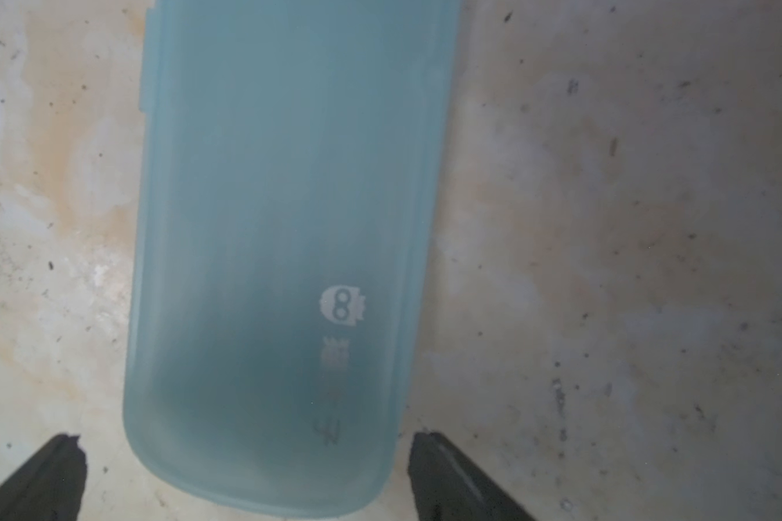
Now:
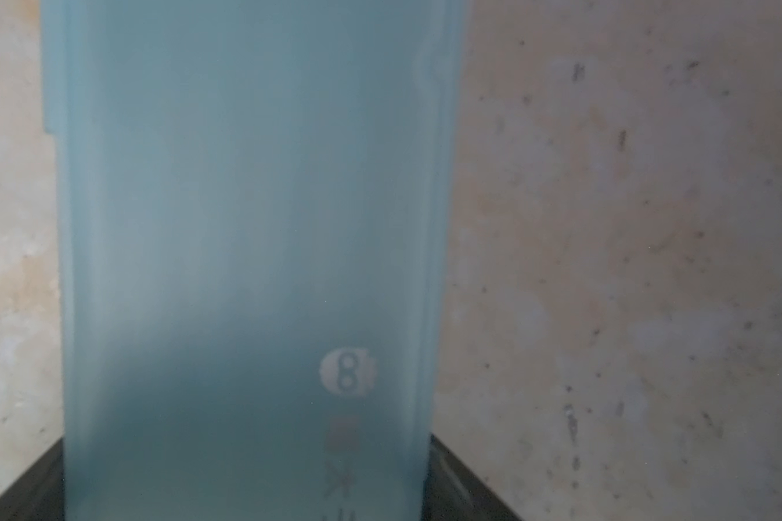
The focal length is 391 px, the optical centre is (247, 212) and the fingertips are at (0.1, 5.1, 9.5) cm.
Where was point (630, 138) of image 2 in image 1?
[621, 145]
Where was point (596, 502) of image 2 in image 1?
[582, 475]
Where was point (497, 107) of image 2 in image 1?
[497, 113]
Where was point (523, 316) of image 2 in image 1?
[515, 293]
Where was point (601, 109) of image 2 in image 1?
[594, 120]
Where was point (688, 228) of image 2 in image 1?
[679, 229]
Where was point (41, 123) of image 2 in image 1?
[137, 108]
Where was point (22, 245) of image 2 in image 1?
[114, 197]
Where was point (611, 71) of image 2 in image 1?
[603, 87]
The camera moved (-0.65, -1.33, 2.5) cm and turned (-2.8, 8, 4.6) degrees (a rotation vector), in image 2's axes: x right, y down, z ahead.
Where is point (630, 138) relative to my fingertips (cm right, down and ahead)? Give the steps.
Same point in image 1: (621, 145)
Lens distortion: small
Without the rotation = (621, 145) rotated by (2.8, -8, -4.6) degrees = (525, 109)
Disparity in x = 525 - 630 = -105 px
Pixels from centre = 525 - 247 = 278 px
Depth = (focal length * move right - pixels from centre * move ahead) / disparity = (391 * (-0.65) - 278 * 2.5) / (-105) = (-254.15 - 695) / (-105) = -949.15 / (-105) = 9.0 cm
Right of the camera = (x - centre x) * depth / focal length = (630 - 247) * 9.0 / 391 = 8.8 cm
Down from the camera = (y - centre y) * depth / focal length = (138 - 212) * 9.0 / 391 = -1.7 cm
Offset = (right, down, depth) - fingertips = (8.8, -1.7, 9.0) - (0.1, 5.1, 9.5) = (8.7, -6.8, -0.5) cm
Would the fingertips close on that exact spot? no
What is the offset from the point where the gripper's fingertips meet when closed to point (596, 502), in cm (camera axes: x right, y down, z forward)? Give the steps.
Same point in image 1: (582, 475)
Lens distortion: small
Without the rotation = (582, 475) rotated by (2.8, -8, -4.6) degrees = (506, 402)
Disparity in y = 402 - 502 = -100 px
Pixels from centre = 402 - 212 = 190 px
Depth = (focal length * move down - pixels from centre * move ahead) / disparity = (391 * (-1.33) - 190 * 2.5) / (-100) = (-520.03 - 475) / (-100) = -995.03 / (-100) = 10.0 cm
Right of the camera ≈ 8.9 cm
Down from the camera ≈ 6.9 cm
Offset = (right, down, depth) - fingertips = (8.9, 6.9, 10.0) - (0.1, 5.1, 9.5) = (8.8, 1.8, 0.5) cm
Would the fingertips close on that exact spot? no
